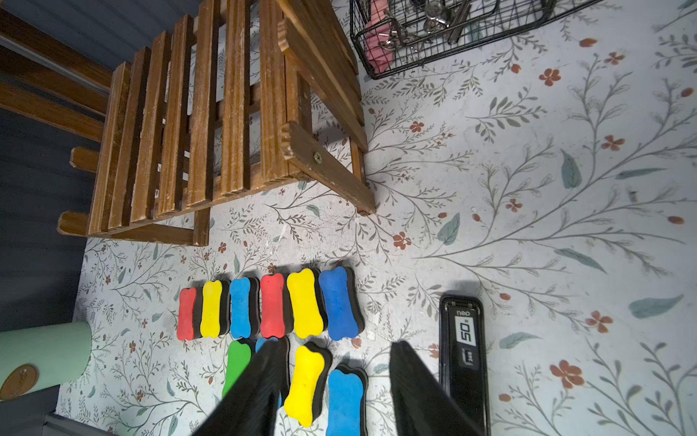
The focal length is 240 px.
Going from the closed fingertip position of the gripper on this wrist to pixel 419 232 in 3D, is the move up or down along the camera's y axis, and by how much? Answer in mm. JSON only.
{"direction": "up", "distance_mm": 32}

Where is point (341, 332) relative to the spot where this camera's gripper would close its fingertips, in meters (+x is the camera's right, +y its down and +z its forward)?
(0.004, 0.069, 0.169)

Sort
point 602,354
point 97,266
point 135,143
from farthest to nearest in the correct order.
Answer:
point 97,266 → point 135,143 → point 602,354

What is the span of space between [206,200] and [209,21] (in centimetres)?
17.8

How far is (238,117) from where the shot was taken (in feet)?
0.66

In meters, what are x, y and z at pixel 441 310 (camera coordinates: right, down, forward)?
(0.101, 0.088, 0.238)

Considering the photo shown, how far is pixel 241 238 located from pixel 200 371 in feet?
0.63

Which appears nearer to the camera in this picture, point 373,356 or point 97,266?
point 373,356

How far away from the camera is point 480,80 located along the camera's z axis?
27.1cm

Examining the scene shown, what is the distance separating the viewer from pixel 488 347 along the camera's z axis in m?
0.22

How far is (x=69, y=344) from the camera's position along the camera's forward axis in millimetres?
472

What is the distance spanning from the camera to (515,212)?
0.23 metres

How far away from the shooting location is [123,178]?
263 millimetres

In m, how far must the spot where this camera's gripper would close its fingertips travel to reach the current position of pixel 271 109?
0.16

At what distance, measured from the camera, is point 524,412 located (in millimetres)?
205

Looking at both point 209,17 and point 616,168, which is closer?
point 616,168

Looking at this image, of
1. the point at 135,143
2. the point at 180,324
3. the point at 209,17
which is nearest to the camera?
the point at 209,17

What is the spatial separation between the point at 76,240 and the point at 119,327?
11.64 inches

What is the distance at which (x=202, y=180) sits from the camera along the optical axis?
0.677 feet

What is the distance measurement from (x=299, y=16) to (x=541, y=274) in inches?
11.25

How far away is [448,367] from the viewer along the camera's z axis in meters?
0.20

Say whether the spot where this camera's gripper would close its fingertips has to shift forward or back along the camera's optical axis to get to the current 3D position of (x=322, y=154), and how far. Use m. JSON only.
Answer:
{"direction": "forward", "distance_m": 0.086}

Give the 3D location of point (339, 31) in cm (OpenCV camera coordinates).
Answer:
(0.2, -19.9, 28.7)

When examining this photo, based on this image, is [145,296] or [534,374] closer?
[534,374]

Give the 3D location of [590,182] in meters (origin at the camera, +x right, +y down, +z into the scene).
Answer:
(0.223, -0.025, 0.215)

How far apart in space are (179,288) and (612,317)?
1.778 ft

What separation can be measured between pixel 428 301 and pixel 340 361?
0.395ft
